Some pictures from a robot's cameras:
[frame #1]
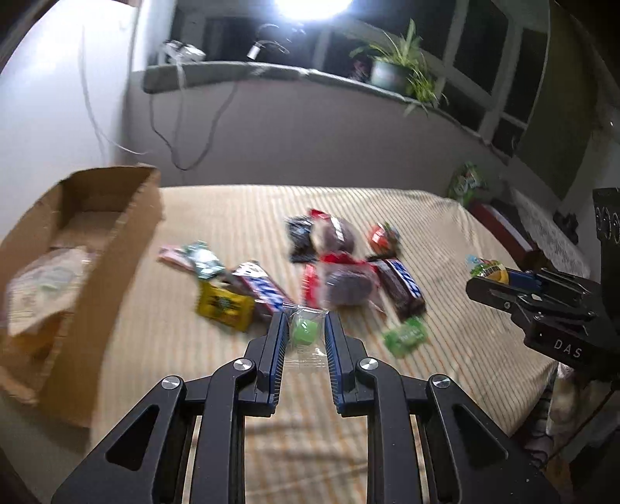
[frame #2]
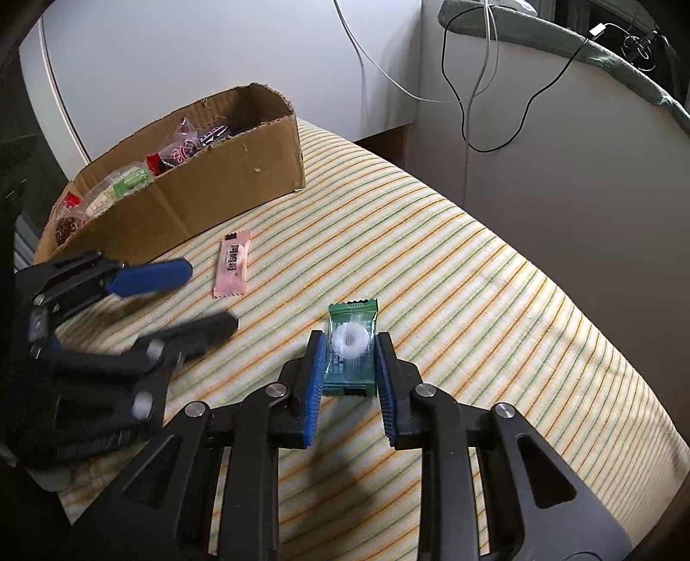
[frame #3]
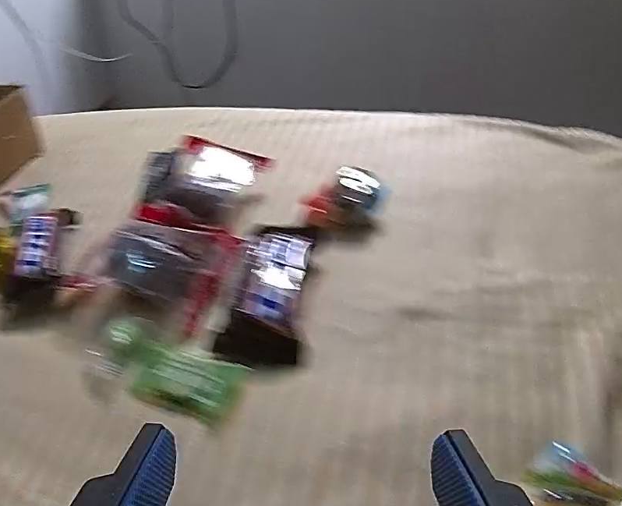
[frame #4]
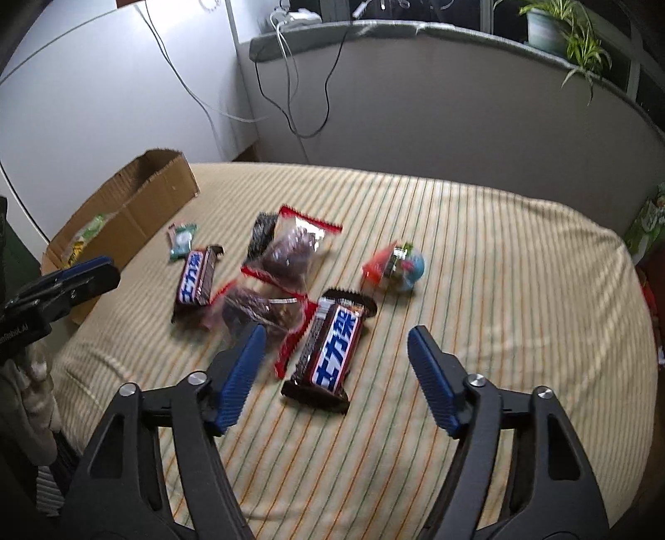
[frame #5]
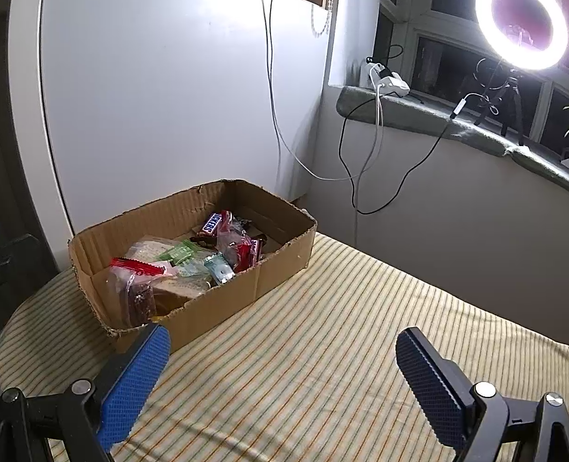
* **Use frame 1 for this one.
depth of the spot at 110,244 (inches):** 5.1
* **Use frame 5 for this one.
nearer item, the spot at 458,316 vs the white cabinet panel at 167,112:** spot at 458,316
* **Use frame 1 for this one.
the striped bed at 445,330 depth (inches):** 8.1
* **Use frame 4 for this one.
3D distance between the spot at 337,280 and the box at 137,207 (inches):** 9.5
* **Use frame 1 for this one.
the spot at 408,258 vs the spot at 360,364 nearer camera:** spot at 360,364
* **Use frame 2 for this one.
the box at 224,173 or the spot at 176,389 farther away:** box at 224,173
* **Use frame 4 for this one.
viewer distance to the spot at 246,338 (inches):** 3.7
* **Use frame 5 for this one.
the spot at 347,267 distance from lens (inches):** 14.4
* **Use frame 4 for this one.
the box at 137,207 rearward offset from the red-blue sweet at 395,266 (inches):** 1.9
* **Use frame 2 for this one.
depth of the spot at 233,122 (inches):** 10.2
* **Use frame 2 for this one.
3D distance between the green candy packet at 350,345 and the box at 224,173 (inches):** 5.2
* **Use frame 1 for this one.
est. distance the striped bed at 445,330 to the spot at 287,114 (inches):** 23.7
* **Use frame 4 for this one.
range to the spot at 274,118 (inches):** 24.1
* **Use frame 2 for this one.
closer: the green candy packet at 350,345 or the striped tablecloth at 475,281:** green candy packet
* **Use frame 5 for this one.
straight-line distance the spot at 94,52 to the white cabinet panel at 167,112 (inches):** 5.8
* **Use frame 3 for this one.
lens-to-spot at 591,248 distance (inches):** 9.6
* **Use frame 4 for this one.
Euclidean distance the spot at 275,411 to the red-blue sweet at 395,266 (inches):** 5.0
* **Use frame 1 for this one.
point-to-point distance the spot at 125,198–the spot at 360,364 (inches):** 12.2
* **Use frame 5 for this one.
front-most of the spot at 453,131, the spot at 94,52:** spot at 94,52
